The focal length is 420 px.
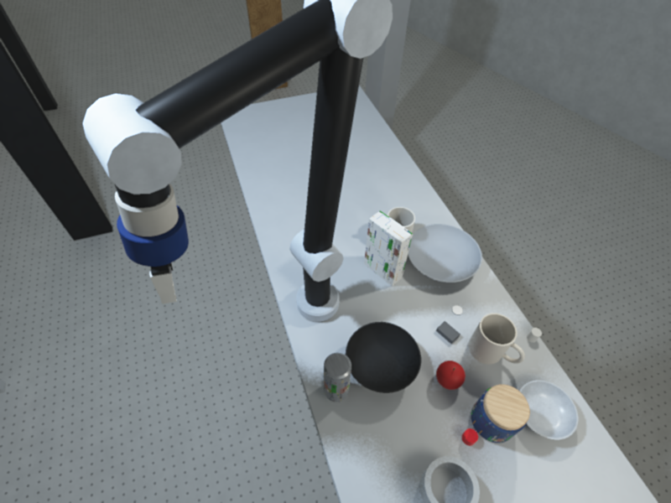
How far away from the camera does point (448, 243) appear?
3.760 ft

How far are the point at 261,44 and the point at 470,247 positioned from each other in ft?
2.645

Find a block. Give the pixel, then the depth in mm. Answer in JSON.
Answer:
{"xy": [448, 332], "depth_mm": 972}

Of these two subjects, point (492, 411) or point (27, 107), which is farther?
point (27, 107)

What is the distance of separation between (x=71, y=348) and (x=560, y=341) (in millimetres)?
1980

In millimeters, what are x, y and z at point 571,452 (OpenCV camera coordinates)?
(466, 397, 830)

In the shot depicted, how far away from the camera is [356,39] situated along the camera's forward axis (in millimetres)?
520

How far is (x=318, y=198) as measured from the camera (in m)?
0.728

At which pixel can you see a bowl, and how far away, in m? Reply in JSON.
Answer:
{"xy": [550, 410], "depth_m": 0.876}

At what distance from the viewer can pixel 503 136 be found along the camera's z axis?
2.583 metres

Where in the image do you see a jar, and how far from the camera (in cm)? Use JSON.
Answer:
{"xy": [500, 413], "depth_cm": 78.0}

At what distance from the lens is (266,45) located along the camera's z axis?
485 mm

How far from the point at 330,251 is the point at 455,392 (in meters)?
0.410

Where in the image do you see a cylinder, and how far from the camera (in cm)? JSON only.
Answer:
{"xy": [470, 437], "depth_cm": 82.2}

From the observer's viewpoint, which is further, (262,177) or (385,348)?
(262,177)

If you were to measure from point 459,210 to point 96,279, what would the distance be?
5.820 feet

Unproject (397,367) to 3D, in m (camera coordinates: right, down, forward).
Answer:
(0.136, 0.257, 0.928)

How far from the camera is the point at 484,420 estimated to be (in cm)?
79.9

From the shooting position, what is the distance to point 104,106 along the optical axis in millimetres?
455

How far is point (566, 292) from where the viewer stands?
188.0cm

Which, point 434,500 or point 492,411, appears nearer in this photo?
point 434,500
